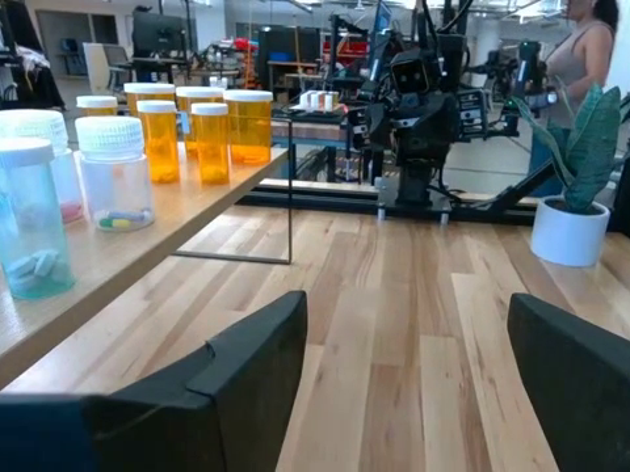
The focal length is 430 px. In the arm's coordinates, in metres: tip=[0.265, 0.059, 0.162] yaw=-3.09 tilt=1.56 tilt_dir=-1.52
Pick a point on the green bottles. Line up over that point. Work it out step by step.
Green bottles: at (21, 216)
Going straight down, the gripper lands: below the image
Gap right in the image ≈ -0.148 m
Gap up in the image ≈ 0.059 m
Image right, in the arm's axes = (cos(yaw), sin(yaw)) = (cos(-3.09), sin(-3.09)) = (-0.999, -0.052)
Image up, in the arm's axes = (-sin(yaw), cos(yaw)) = (0.052, -0.999)
Move = gap right * image right + gap up * image up = -0.148 * (-0.999, -0.052) + 0.059 * (0.052, -0.999) = (0.151, -0.051) m
Target = tip + move = (0.265, 0.059) + (0.151, -0.051) = (0.416, 0.008) m
Distance to move = sqrt(0.151^2 + (-0.051)^2) = 0.159 m
Lined up before the move (within 0.02 m)? 0.159 >= 0.02, so no
